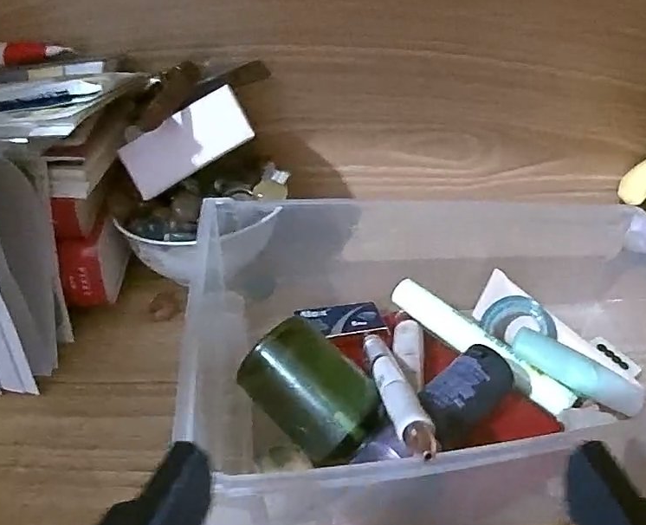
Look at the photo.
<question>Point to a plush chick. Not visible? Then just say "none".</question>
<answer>none</answer>
